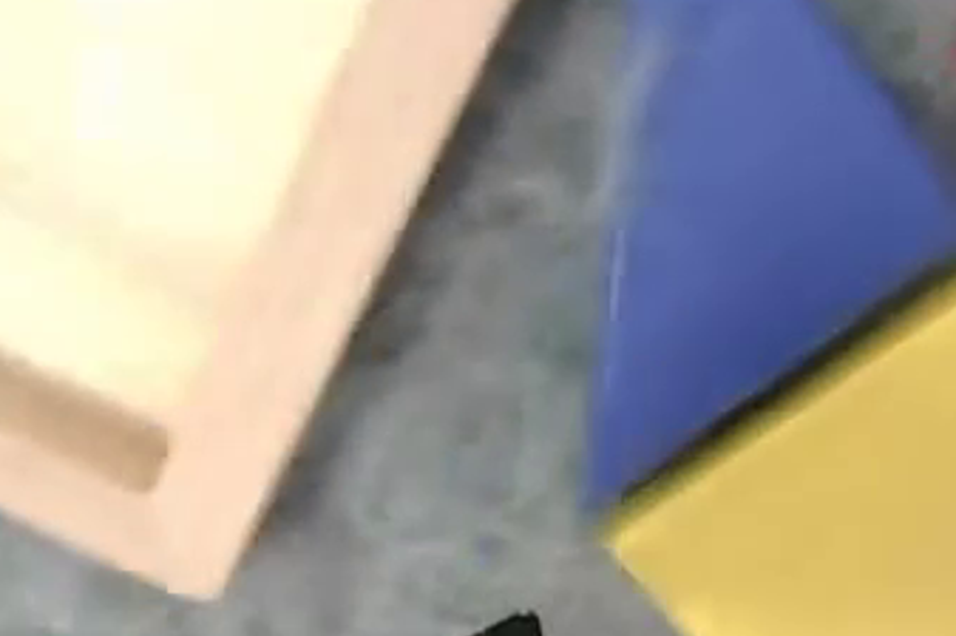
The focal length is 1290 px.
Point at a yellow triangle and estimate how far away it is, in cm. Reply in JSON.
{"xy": [937, 546], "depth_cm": 13.0}
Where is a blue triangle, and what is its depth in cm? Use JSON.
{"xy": [747, 174], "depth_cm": 11.9}
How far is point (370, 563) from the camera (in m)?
0.14
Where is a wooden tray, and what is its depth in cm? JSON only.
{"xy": [324, 228], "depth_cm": 12.0}
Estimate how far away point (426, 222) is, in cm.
12.8
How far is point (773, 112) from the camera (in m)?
0.12
